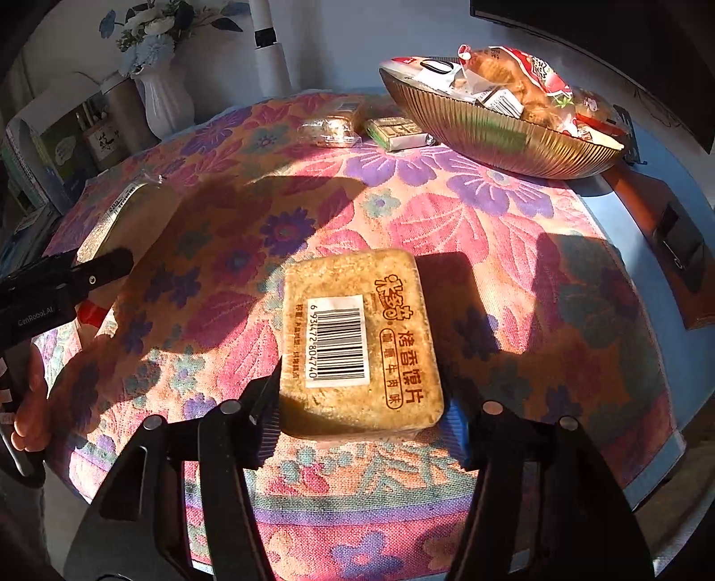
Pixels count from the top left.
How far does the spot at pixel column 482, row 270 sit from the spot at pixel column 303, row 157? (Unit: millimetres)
195 millimetres

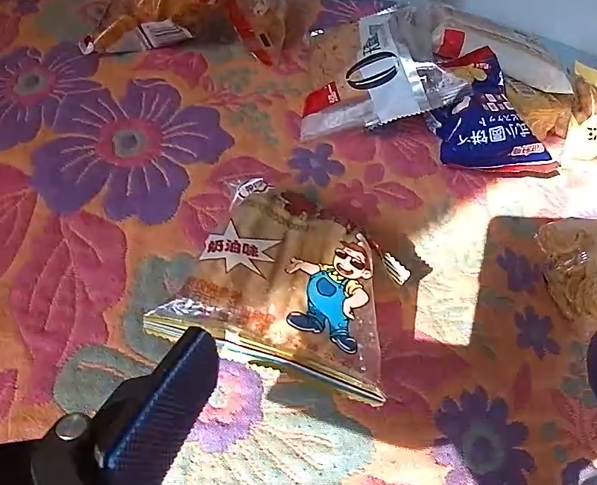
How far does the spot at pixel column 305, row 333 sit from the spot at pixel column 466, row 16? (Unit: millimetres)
337 millimetres

